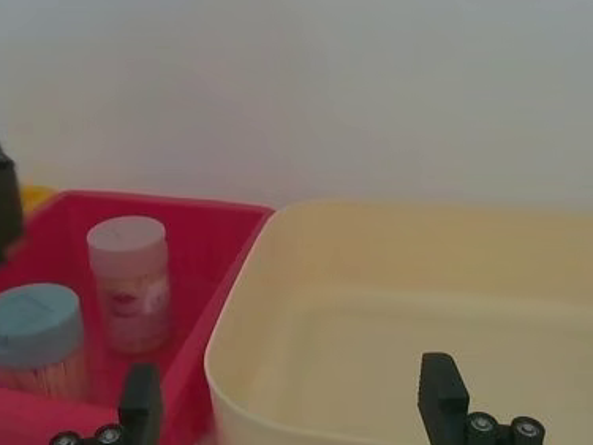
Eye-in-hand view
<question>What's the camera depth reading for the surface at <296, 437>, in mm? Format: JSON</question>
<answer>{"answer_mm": 236}</answer>
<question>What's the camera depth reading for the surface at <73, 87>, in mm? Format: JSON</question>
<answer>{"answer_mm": 529}</answer>
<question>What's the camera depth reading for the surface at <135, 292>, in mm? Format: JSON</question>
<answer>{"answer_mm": 385}</answer>
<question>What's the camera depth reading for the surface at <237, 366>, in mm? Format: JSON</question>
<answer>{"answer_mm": 343}</answer>
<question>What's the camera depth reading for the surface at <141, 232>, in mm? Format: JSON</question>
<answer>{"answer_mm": 397}</answer>
